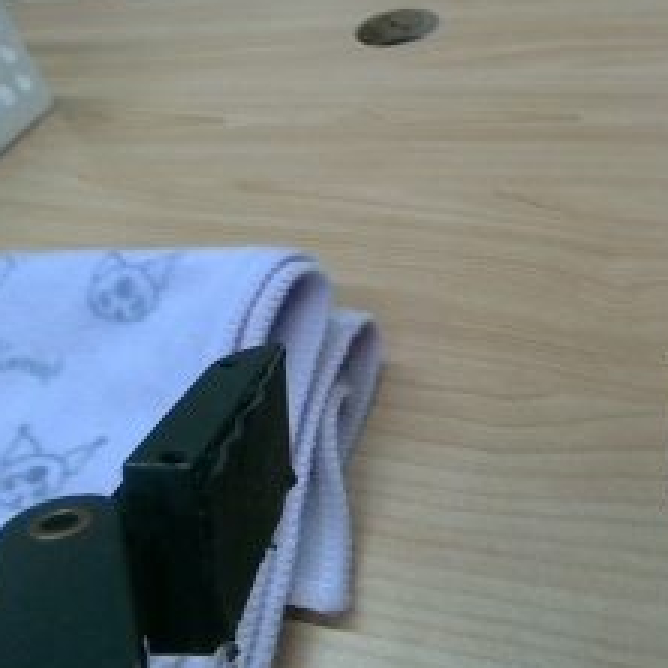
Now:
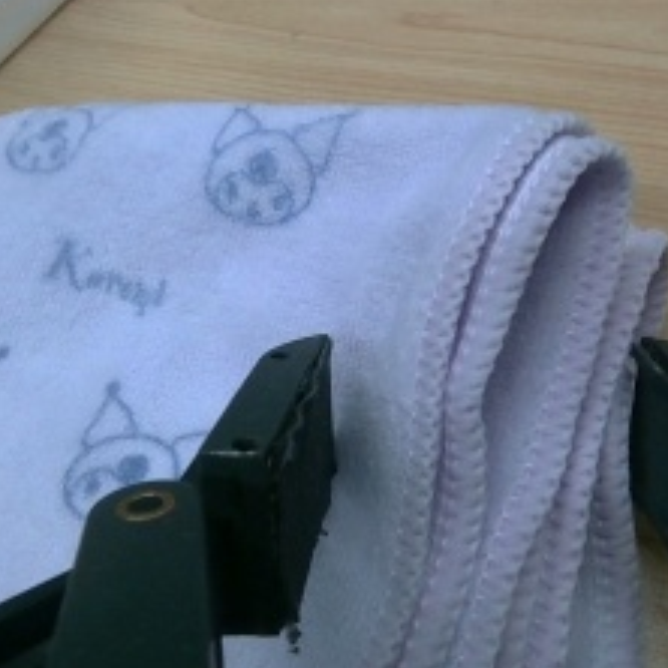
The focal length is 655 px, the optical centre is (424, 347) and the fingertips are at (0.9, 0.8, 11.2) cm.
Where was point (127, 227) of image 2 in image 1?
[36, 328]
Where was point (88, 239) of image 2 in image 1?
[8, 337]
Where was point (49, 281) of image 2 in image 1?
out of view
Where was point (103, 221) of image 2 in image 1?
[19, 325]
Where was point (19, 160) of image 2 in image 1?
out of view
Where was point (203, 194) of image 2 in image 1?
[87, 305]
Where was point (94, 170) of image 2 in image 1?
[13, 293]
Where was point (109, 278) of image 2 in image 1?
[23, 361]
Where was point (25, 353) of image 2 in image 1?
out of view
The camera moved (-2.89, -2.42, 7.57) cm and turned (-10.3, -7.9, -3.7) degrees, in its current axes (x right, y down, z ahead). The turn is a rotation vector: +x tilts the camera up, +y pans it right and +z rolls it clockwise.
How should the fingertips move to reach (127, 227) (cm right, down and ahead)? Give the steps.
In image 1: (36, 328)
Lens distortion: small
Corrected for the turn = (36, 328) rotated by (10.3, 7.9, 3.7) degrees = (148, 192)
Shift in y = 192 - 227 = -35 px
Pixels from centre = 192 - 347 = -155 px
Depth = (focal length * move down - pixels from centre * move ahead) / shift = (655 * (-2.42) - (-155) * 7.57) / (-35) = (-1585.1 - (-1173.35)) / (-35) = -411.75 / (-35) = 11.8 cm
Right of the camera = (x - centre x) * depth / focal length = (127 - 424) * 11.8 / 655 = -5.4 cm
Down from the camera = (y - centre y) * depth / focal length = (227 - 347) * 11.8 / 655 = -2.2 cm
Offset = (right, down, depth) - fingertips = (-5.4, -2.2, 11.8) - (0.9, 0.8, 11.2) = (-6.3, -3.0, 0.6) cm
If I closed now, would that point be between the fingertips? no
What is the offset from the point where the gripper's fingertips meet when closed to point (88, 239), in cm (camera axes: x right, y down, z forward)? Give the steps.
In image 1: (8, 337)
Lens distortion: small
Corrected for the turn = (8, 337) rotated by (10.3, 7.9, 3.7) degrees = (123, 200)
Shift in y = 200 - 239 = -39 px
Pixels from centre = 200 - 347 = -147 px
Depth = (focal length * move down - pixels from centre * move ahead) / shift = (655 * (-2.42) - (-147) * 7.57) / (-39) = (-1585.1 - (-1112.79)) / (-39) = -472.31 / (-39) = 12.1 cm
Right of the camera = (x - centre x) * depth / focal length = (88 - 424) * 12.1 / 655 = -6.2 cm
Down from the camera = (y - centre y) * depth / focal length = (239 - 347) * 12.1 / 655 = -2.0 cm
Offset = (right, down, depth) - fingertips = (-6.2, -2.0, 12.1) - (0.9, 0.8, 11.2) = (-7.1, -2.8, 0.9) cm
If I closed now, would that point be between the fingertips? no
